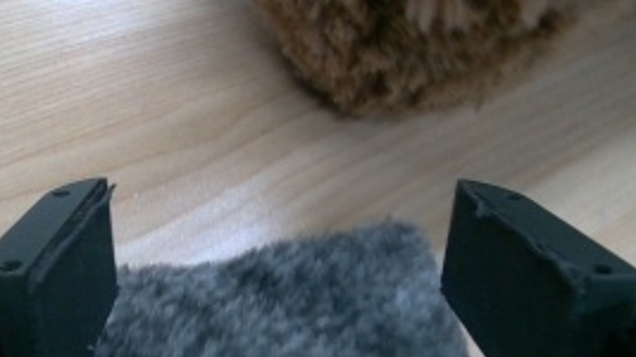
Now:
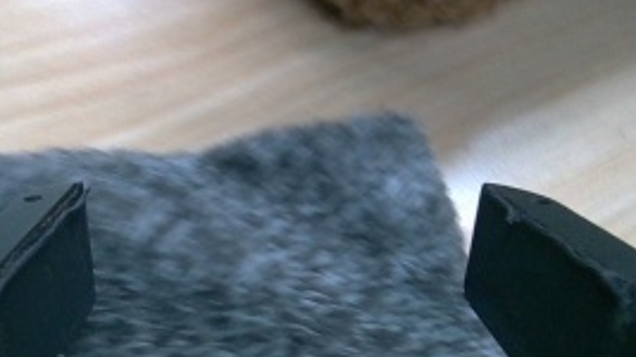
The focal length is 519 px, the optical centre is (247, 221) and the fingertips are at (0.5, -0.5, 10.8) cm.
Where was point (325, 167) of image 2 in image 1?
[338, 280]
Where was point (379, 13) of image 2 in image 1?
[375, 108]
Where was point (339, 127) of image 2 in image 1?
[349, 240]
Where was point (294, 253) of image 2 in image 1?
out of view
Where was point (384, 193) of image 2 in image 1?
[395, 306]
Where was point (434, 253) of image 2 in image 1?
out of view
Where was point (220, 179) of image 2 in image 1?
[242, 294]
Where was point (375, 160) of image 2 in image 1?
[384, 272]
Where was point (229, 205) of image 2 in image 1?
[253, 321]
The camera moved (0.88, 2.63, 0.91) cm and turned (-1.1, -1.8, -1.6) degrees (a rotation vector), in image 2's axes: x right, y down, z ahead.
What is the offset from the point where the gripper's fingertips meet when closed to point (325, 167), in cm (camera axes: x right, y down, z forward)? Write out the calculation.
In image 1: (338, 280)
Lens distortion: small
With the camera's turn undone = (338, 280) rotated by (1.1, 1.8, 1.6) degrees = (353, 273)
Disparity in y = 273 - 167 = 106 px
Pixels from centre = 273 - 221 = 52 px
Depth = (focal length * move down - pixels from centre * move ahead) / disparity = (519 * 2.63 - 52 * 0.91) / 106 = (1364.97 - 47.32) / 106 = 1317.65 / 106 = 12.4 cm
Right of the camera = (x - centre x) * depth / focal length = (325 - 247) * 12.4 / 519 = 1.9 cm
Down from the camera = (y - centre y) * depth / focal length = (167 - 221) * 12.4 / 519 = -1.3 cm
From the fingertips = (right, down, depth) - fingertips = (1.9, -1.3, 12.4) - (0.5, -0.5, 10.8) = (1.4, -0.8, 1.6) cm
Would closing now pinch that exact spot? no
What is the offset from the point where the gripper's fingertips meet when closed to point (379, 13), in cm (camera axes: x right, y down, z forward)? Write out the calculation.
In image 1: (375, 108)
Lens distortion: small
With the camera's turn undone = (375, 108) rotated by (1.1, 1.8, 1.6) degrees = (396, 100)
Disparity in y = 100 - 13 = 87 px
Pixels from centre = 100 - 221 = -121 px
Depth = (focal length * move down - pixels from centre * move ahead) / disparity = (519 * 2.63 - (-121) * 0.91) / 87 = (1364.97 - (-110.11)) / 87 = 1475.08 / 87 = 17.0 cm
Right of the camera = (x - centre x) * depth / focal length = (379 - 247) * 17.0 / 519 = 4.3 cm
Down from the camera = (y - centre y) * depth / focal length = (13 - 221) * 17.0 / 519 = -6.8 cm
From the fingertips = (right, down, depth) - fingertips = (4.3, -6.8, 17.0) - (0.5, -0.5, 10.8) = (3.8, -6.3, 6.2) cm
Would closing now pinch that exact spot? no
